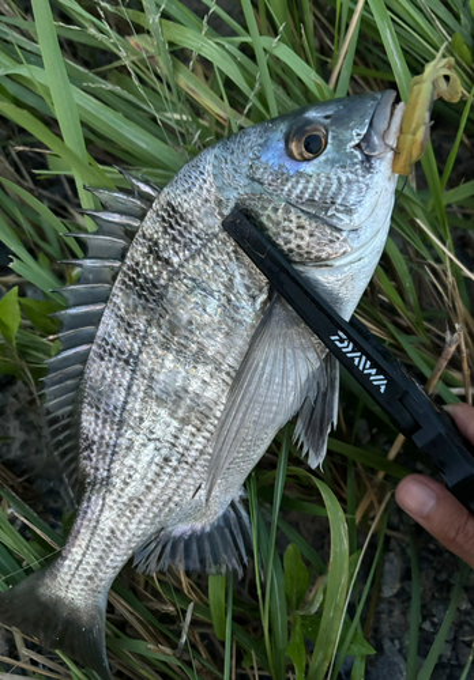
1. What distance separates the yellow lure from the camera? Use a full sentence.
In camera coordinates, the yellow lure has a depth of 27.5 cm.
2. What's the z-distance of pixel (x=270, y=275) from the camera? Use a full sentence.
From the viewpoint of this photo, pixel (x=270, y=275) is 29.5 cm away.
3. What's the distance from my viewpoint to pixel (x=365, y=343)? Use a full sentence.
Pixel (x=365, y=343) appears at a camera distance of 29.5 cm.
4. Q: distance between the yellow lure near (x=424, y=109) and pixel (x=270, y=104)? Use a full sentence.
As the crow flies, the yellow lure near (x=424, y=109) to pixel (x=270, y=104) is 8.6 cm.
